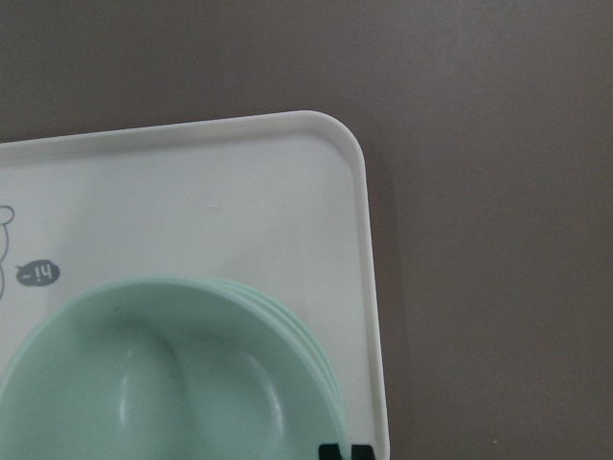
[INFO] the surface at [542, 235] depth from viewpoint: 246 mm
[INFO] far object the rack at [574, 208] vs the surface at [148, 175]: no rack in this image
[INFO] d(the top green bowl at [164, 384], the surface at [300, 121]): 160 mm
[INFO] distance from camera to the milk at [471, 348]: no milk visible
